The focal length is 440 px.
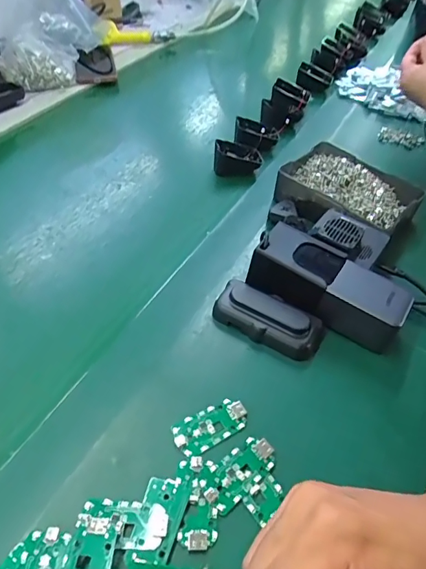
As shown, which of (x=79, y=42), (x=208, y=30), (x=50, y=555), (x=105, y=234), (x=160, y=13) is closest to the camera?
(x=50, y=555)

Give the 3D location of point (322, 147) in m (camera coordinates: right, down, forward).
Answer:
(0.155, -0.193, 0.622)

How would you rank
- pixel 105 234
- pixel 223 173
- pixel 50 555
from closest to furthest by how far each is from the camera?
pixel 50 555 → pixel 105 234 → pixel 223 173

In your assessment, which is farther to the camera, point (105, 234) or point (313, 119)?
point (313, 119)

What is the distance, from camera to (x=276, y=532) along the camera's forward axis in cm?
21.5

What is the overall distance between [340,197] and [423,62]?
0.27 m

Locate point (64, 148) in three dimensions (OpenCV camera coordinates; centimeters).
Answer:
(-29.9, -27.3, 88.8)

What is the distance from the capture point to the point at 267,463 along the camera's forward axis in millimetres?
351

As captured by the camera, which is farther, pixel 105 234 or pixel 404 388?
pixel 105 234

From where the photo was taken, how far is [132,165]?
662 mm

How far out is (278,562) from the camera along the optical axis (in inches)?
7.92

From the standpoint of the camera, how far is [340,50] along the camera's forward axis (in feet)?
3.24

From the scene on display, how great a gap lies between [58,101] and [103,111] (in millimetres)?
96

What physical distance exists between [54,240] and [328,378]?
35.6 cm

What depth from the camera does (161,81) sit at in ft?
3.56

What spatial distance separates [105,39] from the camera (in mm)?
982

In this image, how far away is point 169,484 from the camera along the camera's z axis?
33.5 centimetres

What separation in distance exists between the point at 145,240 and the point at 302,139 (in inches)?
14.22

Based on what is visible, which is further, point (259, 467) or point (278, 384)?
point (278, 384)

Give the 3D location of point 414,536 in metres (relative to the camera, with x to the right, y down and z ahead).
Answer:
(0.092, 0.115, 0.202)

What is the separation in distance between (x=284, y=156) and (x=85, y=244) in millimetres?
375

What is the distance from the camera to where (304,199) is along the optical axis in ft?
1.85

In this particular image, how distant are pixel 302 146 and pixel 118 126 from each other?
0.42 metres
